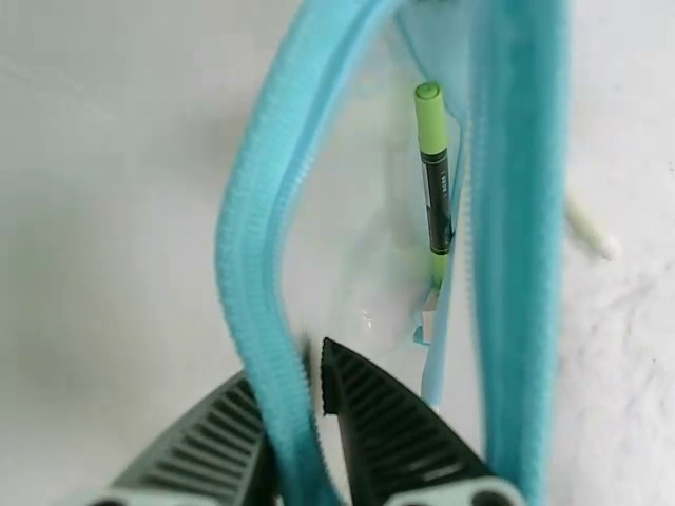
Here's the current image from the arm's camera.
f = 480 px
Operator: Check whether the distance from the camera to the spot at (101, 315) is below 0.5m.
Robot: Yes
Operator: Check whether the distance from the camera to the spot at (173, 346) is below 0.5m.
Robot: Yes
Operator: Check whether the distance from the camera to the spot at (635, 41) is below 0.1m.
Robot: No
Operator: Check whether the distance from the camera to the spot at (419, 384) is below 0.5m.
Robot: Yes
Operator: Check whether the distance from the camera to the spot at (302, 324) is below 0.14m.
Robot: No
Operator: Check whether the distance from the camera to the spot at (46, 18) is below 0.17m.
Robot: No
